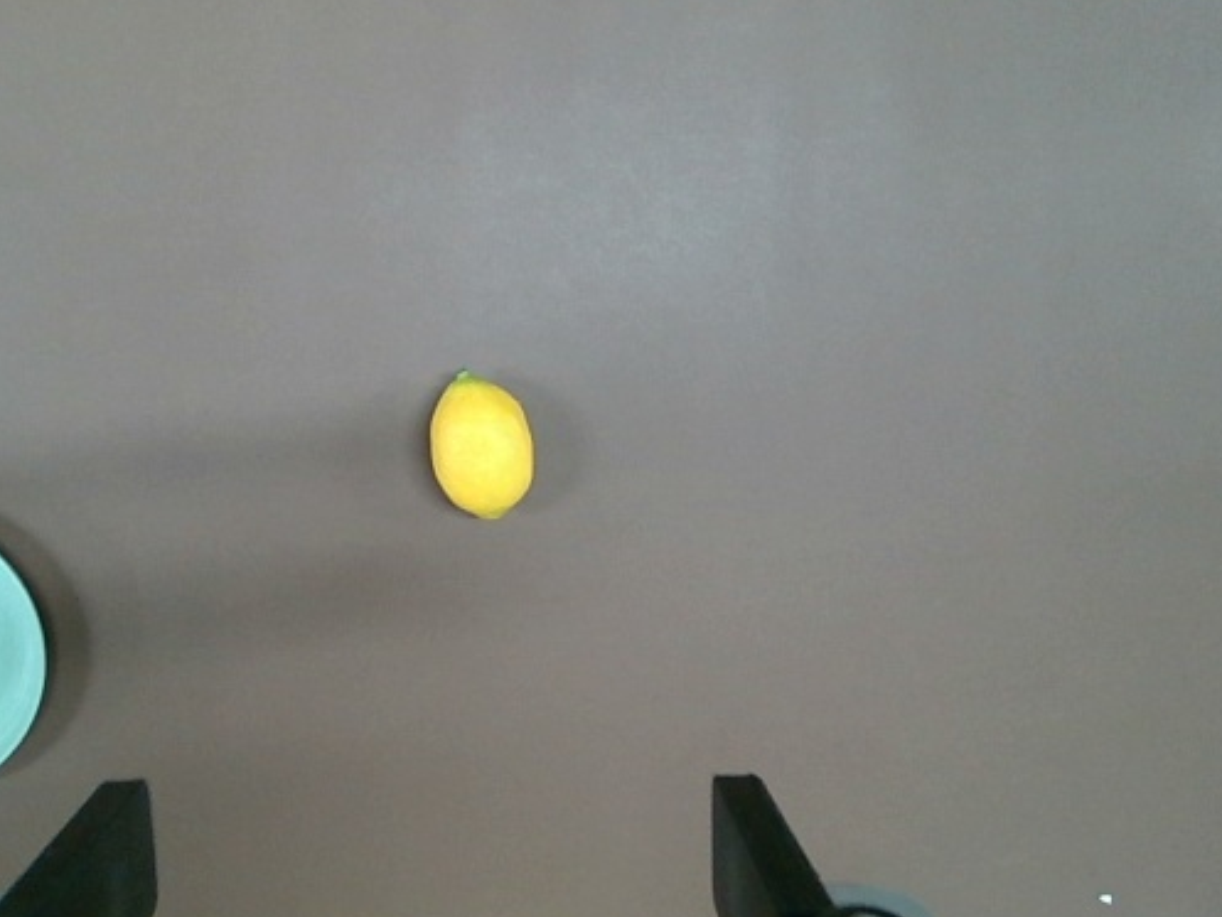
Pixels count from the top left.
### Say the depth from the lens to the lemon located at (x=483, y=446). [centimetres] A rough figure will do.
Approximately 55 centimetres.

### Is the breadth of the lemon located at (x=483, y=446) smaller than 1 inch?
No

